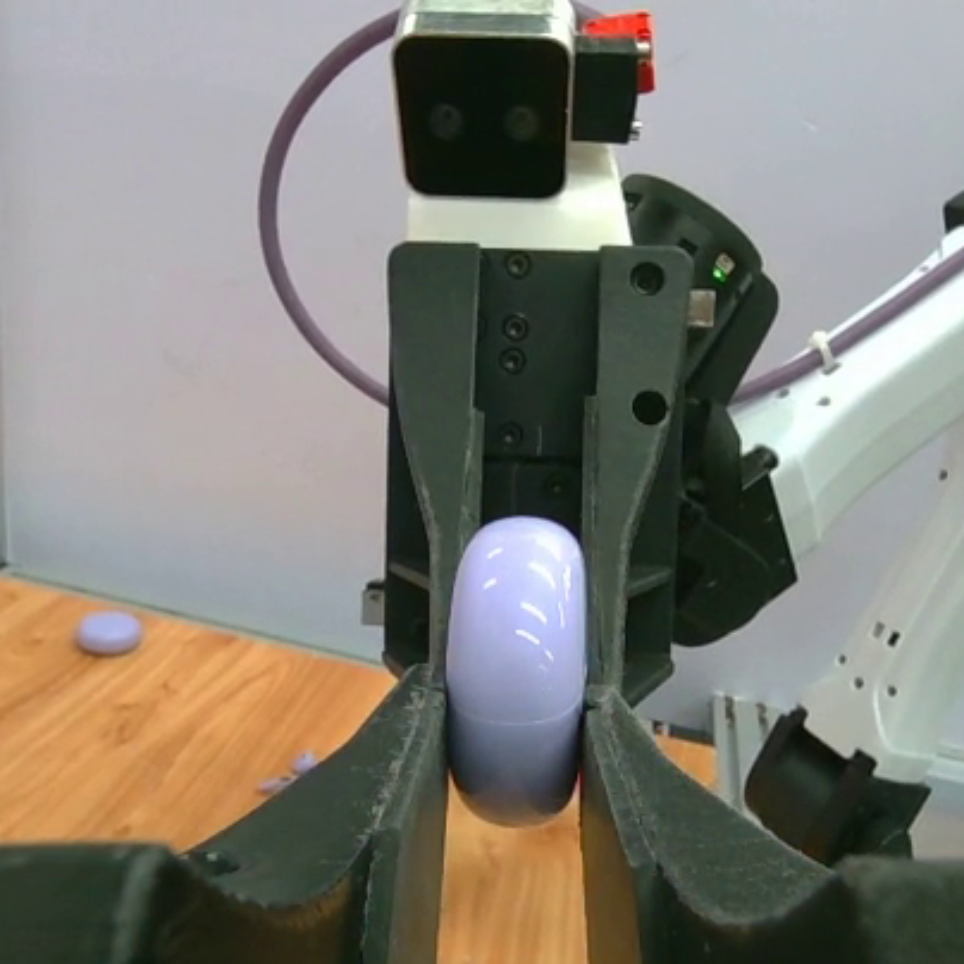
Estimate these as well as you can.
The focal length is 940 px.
Say how far the rounded lilac charging case at pixel (516, 654) is from the lilac disc at pixel (108, 633).
=> Around 70.2 centimetres
how wide would u say the rounded lilac charging case is
=> Around 1.9 centimetres
Let me know the length of the rounded lilac charging case.
=> Around 4.5 centimetres
Need the closer of the rounded lilac charging case and the lilac disc at pixel (108, 633) to the camera.
=> The rounded lilac charging case
